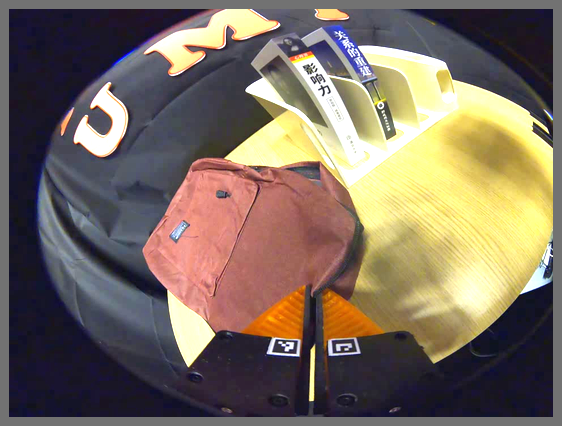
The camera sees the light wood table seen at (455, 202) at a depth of 134mm.
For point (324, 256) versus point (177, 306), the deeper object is point (177, 306).
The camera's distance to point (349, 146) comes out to 231mm.
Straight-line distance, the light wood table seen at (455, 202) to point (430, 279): 105mm.
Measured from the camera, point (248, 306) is 203mm away.
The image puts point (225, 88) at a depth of 424mm.
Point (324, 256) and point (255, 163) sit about 384mm from each other.
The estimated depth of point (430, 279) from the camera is 120mm.
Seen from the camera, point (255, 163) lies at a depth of 479mm.
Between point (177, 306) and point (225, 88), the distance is 698mm.
